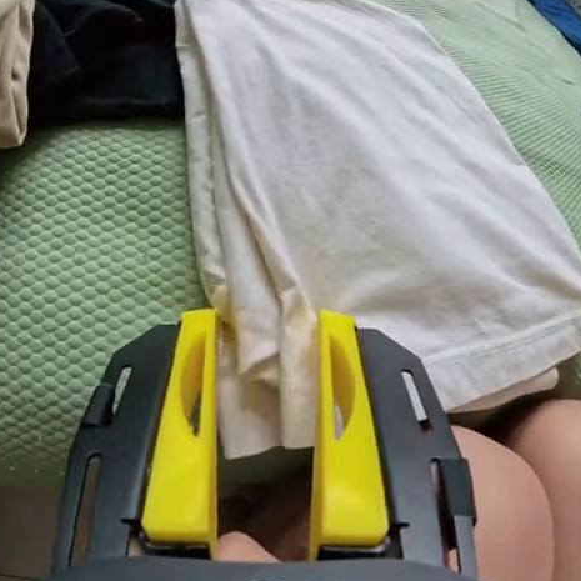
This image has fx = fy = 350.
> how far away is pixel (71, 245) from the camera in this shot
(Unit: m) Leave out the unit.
0.145
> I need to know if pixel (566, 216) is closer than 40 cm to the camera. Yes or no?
yes
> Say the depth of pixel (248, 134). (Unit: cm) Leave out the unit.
18.3
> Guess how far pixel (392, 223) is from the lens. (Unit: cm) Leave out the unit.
19.0
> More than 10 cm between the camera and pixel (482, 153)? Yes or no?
yes
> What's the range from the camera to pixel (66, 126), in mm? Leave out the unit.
158
